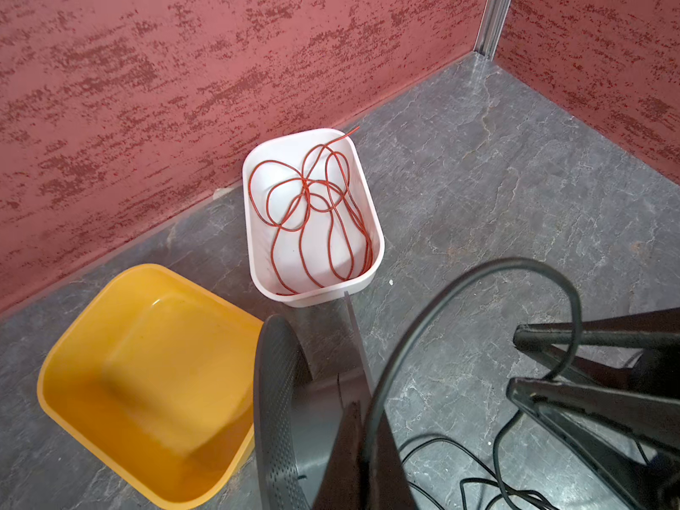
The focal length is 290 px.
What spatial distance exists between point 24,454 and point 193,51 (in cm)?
47.7

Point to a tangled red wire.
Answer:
(311,199)

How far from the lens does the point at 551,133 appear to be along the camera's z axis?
46.9cm

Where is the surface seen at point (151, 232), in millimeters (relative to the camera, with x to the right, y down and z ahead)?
(-293, -33, 476)

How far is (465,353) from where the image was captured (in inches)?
13.37

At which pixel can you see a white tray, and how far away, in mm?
(311, 298), 341 mm

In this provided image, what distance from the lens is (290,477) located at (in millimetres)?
166

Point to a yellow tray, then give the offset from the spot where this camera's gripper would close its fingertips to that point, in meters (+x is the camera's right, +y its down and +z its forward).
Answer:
[143,375], offset (-0.247, 0.089, 0.283)

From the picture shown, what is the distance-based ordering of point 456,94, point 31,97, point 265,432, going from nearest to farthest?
point 265,432 < point 31,97 < point 456,94

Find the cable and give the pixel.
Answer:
(510, 264)

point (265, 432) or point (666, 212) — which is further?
point (666, 212)

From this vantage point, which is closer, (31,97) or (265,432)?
(265,432)

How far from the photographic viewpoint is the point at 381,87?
0.552 m

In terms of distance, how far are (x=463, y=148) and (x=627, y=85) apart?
292 millimetres

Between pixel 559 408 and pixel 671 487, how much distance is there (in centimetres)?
4.6

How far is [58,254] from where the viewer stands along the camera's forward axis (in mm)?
452

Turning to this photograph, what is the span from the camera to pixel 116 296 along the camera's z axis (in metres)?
0.372

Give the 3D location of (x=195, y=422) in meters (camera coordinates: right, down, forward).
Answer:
(-0.164, 0.180, 0.346)

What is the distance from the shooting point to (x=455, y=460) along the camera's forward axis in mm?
297

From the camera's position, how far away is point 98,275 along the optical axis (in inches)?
17.84

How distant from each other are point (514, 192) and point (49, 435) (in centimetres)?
68.0
